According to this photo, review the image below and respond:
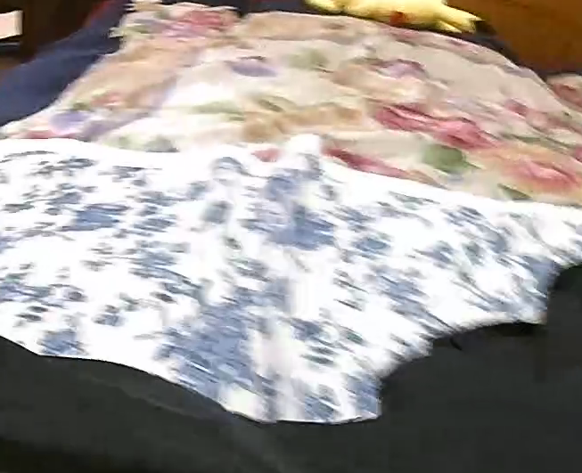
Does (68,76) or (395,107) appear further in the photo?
(395,107)

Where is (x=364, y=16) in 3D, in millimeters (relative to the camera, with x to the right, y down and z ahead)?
(178, -584, 1348)

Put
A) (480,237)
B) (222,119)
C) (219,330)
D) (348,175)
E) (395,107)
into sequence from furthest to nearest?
(395,107), (222,119), (348,175), (480,237), (219,330)

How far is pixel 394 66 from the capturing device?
112.7cm

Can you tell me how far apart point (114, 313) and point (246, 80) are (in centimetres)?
60.5

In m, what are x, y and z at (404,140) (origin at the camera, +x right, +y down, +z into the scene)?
(0.139, -0.125, 0.681)

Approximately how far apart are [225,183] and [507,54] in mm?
1195

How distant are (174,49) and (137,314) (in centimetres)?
78.4

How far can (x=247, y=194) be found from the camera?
1.511 ft

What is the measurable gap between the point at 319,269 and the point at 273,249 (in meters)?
0.04

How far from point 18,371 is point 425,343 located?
0.796 feet

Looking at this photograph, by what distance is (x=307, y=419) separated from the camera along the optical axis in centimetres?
26.8

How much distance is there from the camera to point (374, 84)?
3.240 feet

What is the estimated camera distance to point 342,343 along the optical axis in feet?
1.07

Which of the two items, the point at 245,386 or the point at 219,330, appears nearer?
the point at 245,386

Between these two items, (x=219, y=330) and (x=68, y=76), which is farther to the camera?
(x=68, y=76)

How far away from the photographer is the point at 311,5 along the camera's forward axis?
133.9 cm

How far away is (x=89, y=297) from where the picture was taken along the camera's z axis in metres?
0.33

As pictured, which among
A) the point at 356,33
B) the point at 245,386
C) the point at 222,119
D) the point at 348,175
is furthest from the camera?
the point at 356,33

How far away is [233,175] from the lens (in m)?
0.50

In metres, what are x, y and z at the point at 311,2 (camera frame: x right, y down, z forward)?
(0.044, -0.616, 1.340)

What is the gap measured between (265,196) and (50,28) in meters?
0.80

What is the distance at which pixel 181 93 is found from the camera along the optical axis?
753 millimetres
